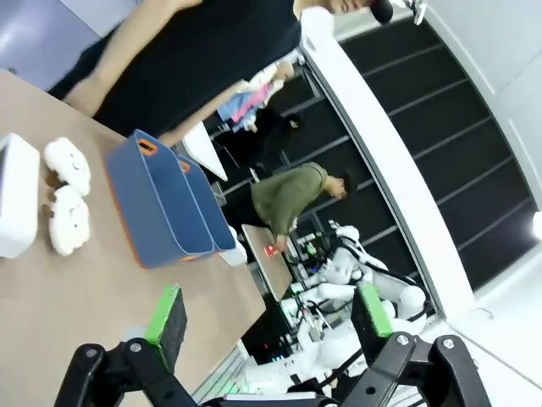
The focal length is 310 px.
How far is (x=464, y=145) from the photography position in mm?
4370

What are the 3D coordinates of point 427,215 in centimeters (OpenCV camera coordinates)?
(243.4, 11.8, 435.1)

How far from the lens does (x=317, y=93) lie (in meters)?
4.906

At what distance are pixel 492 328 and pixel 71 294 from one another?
17.022 feet

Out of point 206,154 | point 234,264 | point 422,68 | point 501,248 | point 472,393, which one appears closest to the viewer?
point 472,393

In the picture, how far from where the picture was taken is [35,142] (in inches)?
14.89

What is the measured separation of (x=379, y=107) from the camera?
4.630 meters

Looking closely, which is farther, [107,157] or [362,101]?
[362,101]

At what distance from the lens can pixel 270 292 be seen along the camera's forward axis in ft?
6.812

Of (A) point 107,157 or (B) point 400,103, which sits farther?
(B) point 400,103

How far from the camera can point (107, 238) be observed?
479 mm

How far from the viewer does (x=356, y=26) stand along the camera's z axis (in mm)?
4788

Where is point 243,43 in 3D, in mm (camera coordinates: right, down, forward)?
(-72, -438, 738)

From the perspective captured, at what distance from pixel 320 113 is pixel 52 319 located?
5012 millimetres

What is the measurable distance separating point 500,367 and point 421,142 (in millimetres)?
3636

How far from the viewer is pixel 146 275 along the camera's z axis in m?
0.547

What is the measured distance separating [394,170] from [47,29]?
4.811 metres

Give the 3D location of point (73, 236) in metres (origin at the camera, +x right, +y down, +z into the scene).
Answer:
(-0.262, 0.037, 0.350)

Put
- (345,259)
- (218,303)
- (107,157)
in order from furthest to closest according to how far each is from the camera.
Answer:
1. (345,259)
2. (218,303)
3. (107,157)

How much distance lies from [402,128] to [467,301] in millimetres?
3036

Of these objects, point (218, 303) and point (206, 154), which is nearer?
point (218, 303)

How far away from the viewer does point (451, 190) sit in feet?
14.253

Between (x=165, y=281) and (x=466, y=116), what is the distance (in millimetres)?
5515
